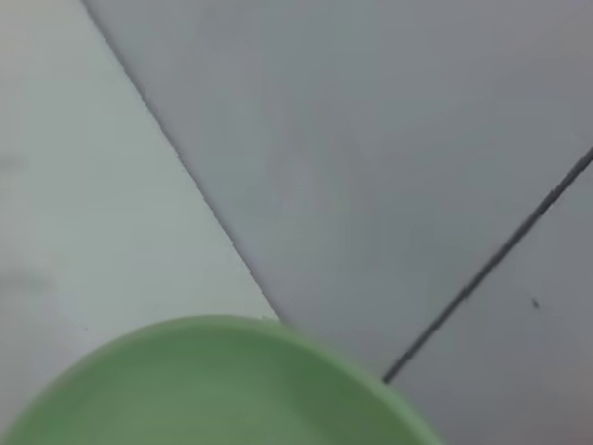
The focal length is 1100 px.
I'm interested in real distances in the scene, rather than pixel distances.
What's the length of the vector from pixel <513, 258> to pixel <128, 322>? Tell me briefly.
roughly 7.5 inches
Which is nearer in depth, pixel <40, 251> or pixel <513, 258>? Tell me briefly.
Going with pixel <513, 258>.
Let me know the depth of pixel <128, 322>. Tell me briefly.
20.6 inches from the camera.
Could you check which is nearer to the camera, pixel <146, 213> or pixel <475, 148>? Answer in a sentence.
Pretty sure it's pixel <475, 148>.
